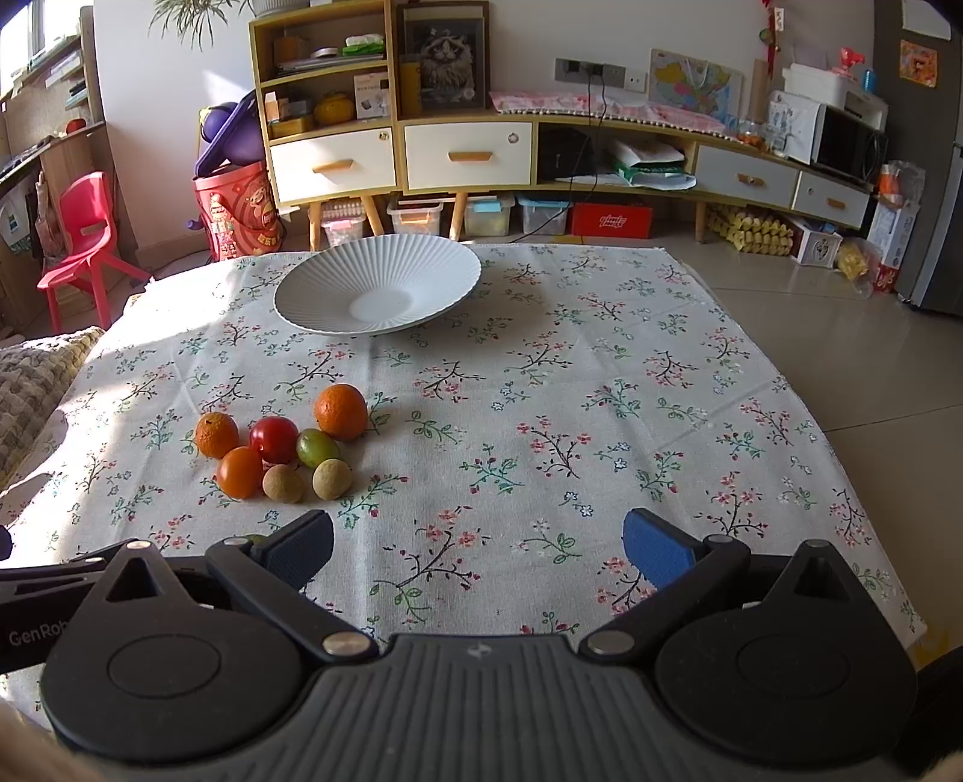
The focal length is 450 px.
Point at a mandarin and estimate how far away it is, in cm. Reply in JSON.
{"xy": [339, 408], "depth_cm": 30.0}
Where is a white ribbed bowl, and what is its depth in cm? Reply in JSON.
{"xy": [386, 283], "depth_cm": 47.3}
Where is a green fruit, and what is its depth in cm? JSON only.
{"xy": [316, 446], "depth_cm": 28.9}
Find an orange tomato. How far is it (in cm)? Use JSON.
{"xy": [239, 476], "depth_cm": 27.1}
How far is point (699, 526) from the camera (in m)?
0.261
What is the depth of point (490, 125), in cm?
106.1
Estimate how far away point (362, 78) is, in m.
1.022
